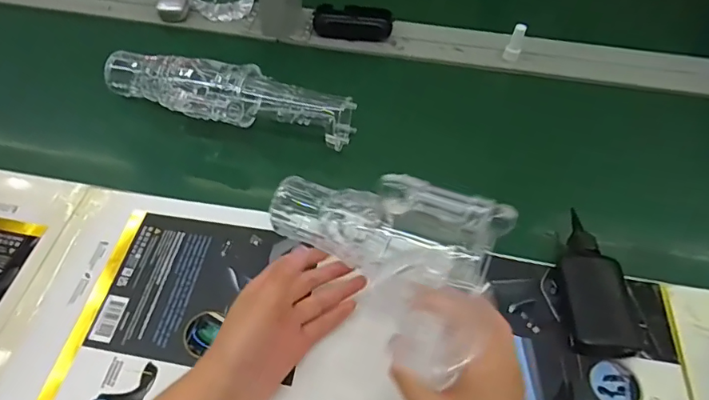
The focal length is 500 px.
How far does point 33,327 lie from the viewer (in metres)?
0.417

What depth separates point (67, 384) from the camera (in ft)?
1.289

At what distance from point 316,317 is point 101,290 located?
202mm

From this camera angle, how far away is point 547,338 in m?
0.454

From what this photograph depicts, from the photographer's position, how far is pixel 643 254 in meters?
1.407

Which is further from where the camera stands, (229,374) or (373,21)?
(373,21)

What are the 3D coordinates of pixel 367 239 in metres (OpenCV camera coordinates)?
(0.009, 0.031, 0.386)

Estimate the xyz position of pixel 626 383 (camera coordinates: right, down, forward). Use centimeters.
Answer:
(22.7, 15.4, 43.4)

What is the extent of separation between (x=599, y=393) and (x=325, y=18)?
0.558 m

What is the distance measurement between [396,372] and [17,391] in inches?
12.05

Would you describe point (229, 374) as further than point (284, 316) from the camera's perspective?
No

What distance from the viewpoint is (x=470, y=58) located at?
707 mm

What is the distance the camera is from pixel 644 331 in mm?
460

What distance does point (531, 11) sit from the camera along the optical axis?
0.971 meters

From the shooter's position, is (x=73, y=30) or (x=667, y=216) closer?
(x=73, y=30)

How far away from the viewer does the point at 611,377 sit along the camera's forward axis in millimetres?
436

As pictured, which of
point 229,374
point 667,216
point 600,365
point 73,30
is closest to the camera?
point 229,374

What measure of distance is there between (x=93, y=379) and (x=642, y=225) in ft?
4.580

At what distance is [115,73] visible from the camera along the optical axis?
0.572 m

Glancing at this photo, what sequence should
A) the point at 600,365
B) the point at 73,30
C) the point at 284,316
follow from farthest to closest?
1. the point at 73,30
2. the point at 600,365
3. the point at 284,316

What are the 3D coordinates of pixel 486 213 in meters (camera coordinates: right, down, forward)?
(0.087, 0.009, 0.339)

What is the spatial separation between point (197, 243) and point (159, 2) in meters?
0.408

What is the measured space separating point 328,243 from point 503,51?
16.98 inches
